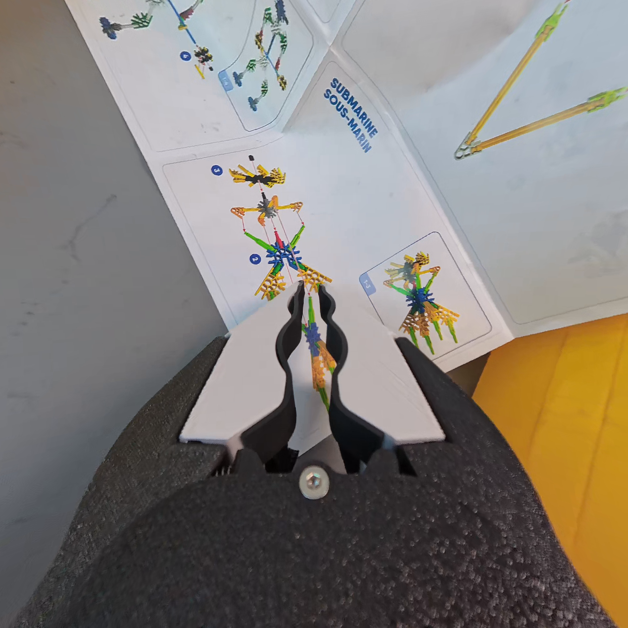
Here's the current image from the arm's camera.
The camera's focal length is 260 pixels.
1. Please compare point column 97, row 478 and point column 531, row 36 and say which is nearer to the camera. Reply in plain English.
Out of point column 97, row 478 and point column 531, row 36, closest to the camera is point column 97, row 478.
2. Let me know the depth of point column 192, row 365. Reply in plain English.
In camera coordinates, point column 192, row 365 has a depth of 3.3 inches.
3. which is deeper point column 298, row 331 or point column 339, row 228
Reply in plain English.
Of point column 298, row 331 and point column 339, row 228, the one farther from the camera is point column 339, row 228.
